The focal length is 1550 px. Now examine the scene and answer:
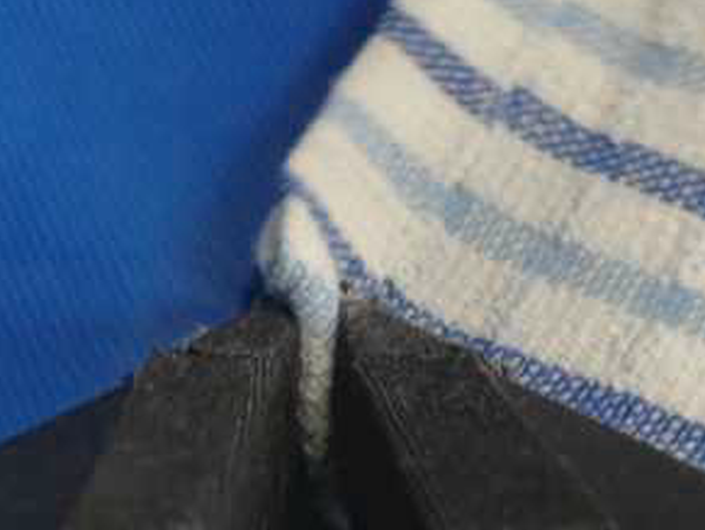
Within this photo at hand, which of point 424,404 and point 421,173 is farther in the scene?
point 421,173

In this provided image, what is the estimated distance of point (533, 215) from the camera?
0.17m

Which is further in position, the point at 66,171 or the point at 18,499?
the point at 66,171

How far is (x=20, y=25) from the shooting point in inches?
6.60

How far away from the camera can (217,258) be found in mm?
166

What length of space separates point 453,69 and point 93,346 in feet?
0.17

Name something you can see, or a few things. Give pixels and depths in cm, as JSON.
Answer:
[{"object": "towel", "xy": [679, 105], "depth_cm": 17.6}]

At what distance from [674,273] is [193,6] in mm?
60

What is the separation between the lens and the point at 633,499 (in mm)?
89

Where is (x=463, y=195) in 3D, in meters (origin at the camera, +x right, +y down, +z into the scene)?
(0.012, -0.008, 0.172)

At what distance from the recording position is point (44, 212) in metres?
0.16

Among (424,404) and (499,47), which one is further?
(499,47)

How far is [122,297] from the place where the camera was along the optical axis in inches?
6.11

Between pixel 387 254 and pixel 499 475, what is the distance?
0.08m

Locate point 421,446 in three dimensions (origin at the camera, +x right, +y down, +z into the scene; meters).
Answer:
(0.004, 0.012, 0.101)

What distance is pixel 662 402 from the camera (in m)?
0.17

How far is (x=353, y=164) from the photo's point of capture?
169 millimetres

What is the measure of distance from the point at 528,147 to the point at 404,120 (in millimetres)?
14
